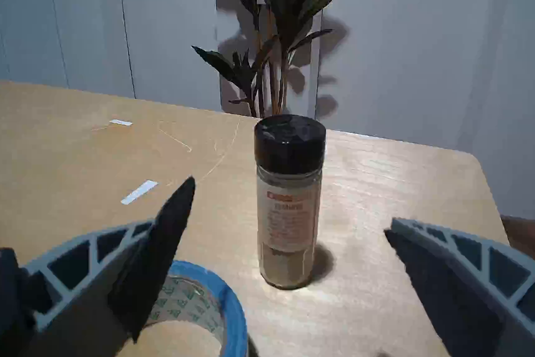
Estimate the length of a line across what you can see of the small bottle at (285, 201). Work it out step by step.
Actual size: about 3.8 cm
Edge pixels: (257, 201), (319, 201)
Size in pixels = 319 - 257 = 62 px
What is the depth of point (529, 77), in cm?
118.2
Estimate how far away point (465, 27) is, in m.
1.35
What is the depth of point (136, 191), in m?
0.31
